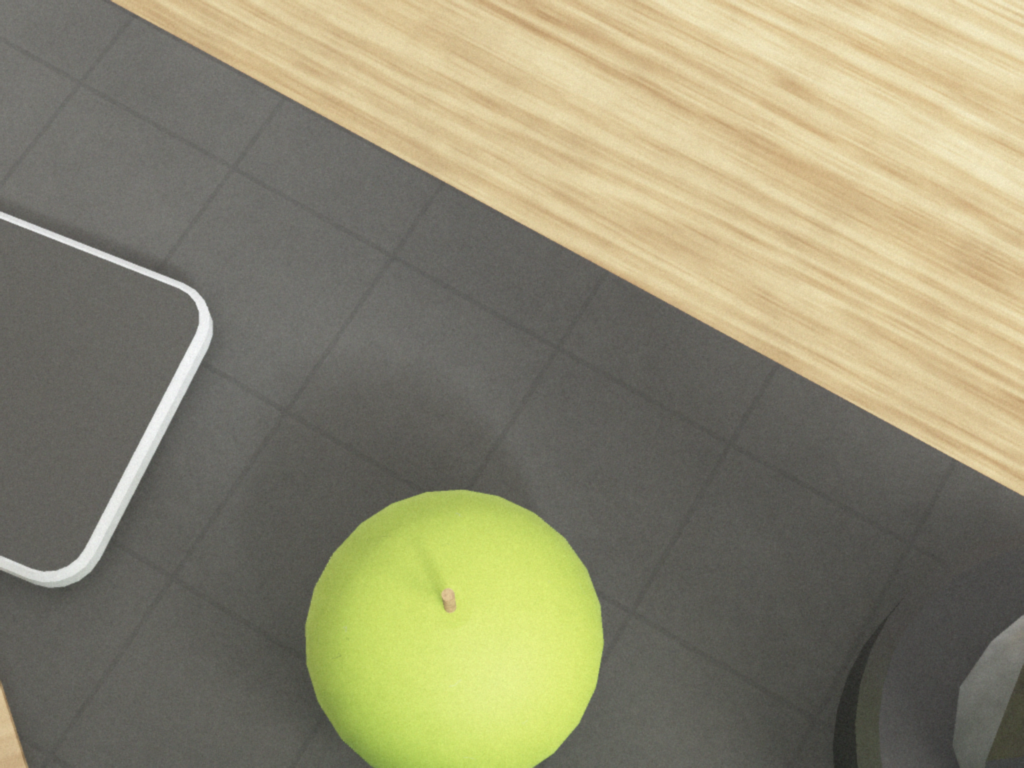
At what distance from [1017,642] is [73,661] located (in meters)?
0.21

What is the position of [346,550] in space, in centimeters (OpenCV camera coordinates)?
(-3.4, 3.4, 35.7)

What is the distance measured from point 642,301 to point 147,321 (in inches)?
4.64

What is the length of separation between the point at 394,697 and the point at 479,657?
18 millimetres

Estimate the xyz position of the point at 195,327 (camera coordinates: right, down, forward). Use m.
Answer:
(-0.074, -0.013, 0.411)

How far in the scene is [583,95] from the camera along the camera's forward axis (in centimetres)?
120.9

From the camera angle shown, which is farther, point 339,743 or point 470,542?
point 339,743

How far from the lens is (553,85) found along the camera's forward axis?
121.2cm

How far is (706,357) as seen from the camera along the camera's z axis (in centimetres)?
42.0

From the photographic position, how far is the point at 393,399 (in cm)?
41.6

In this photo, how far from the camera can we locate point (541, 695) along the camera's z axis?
34.4 centimetres

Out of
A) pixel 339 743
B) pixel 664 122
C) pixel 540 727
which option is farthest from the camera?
pixel 664 122

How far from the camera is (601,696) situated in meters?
0.39

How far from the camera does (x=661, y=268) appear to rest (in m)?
1.16

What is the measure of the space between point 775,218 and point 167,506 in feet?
2.70

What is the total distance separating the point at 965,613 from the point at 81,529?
0.635 ft

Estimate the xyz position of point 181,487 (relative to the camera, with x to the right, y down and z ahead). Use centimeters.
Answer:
(-7.7, 2.4, 40.9)

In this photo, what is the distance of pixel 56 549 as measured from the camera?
0.39 metres

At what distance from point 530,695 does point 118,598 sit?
110mm

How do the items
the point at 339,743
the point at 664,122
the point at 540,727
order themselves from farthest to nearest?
the point at 664,122, the point at 339,743, the point at 540,727

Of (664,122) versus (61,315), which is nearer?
(61,315)

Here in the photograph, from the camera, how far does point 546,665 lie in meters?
0.34
